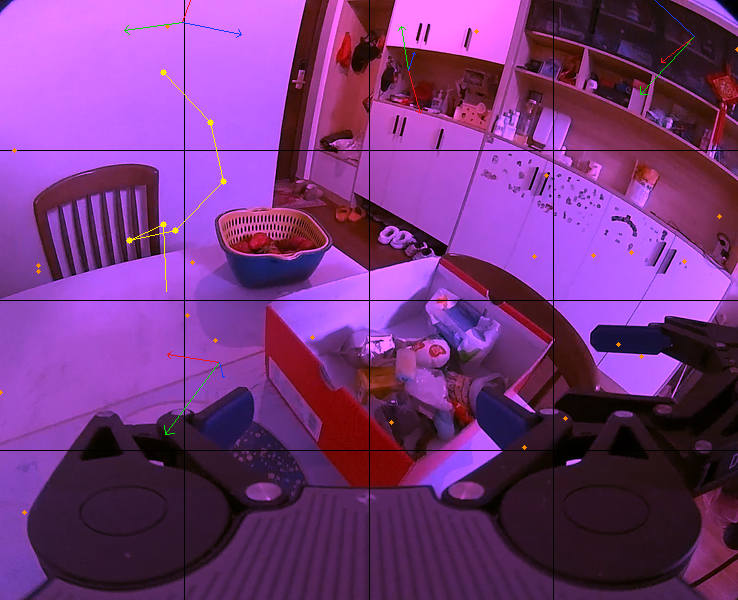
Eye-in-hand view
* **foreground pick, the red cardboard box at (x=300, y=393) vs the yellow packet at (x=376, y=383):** red cardboard box
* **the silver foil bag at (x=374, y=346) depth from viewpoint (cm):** 39.0
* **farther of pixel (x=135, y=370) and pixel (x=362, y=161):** pixel (x=362, y=161)
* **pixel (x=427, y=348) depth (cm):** 42.8
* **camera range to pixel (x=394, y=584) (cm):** 3.7
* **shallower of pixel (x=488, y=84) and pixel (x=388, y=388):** pixel (x=388, y=388)
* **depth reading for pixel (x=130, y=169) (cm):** 84.4
